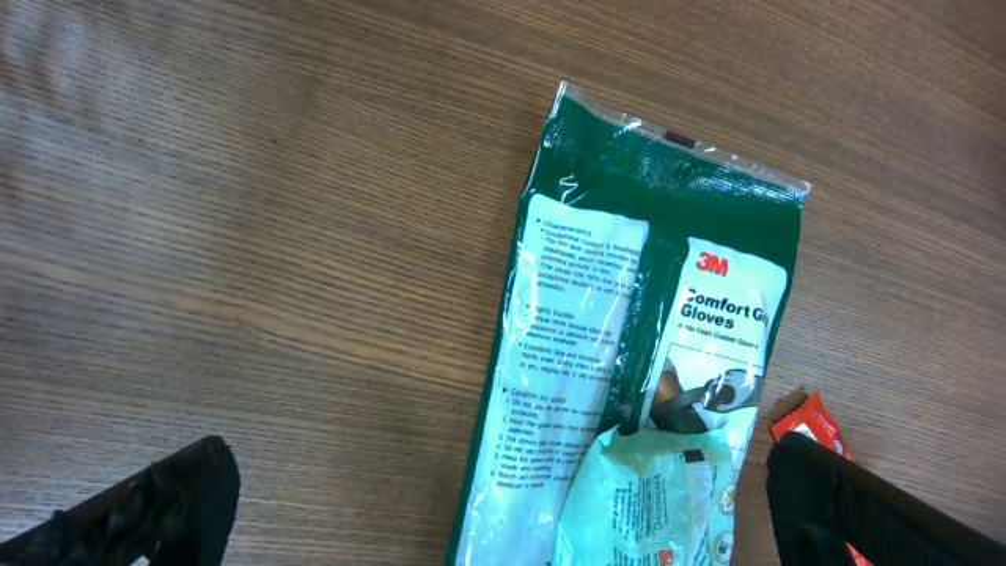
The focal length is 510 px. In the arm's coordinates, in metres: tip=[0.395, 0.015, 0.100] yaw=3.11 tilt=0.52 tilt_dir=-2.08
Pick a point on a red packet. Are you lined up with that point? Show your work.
Red packet: at (808, 422)
Spot straight below the gripper: (431, 369)
Gap right in the picture ≈ 0.184 m
Gap up in the picture ≈ -0.031 m
Picture right, in the arm's axes = (cos(yaw), sin(yaw)) = (cos(3.11), sin(3.11)) = (-1.000, 0.032)
Picture up, in the arm's axes = (-sin(yaw), cos(yaw)) = (-0.032, -1.000)
Move = gap right · picture right + gap up · picture up = 0.184 · (-1.000, 0.032) + (-0.031) · (-0.032, -1.000) = (-0.183, 0.037) m
Goal = tip + move = (0.395, 0.015) + (-0.183, 0.037) = (0.212, 0.052) m
Distance to move = √((-0.183)² + 0.037²) = 0.187 m
Lined up (within 0.02 m)? 0.187 ≥ 0.02, so no
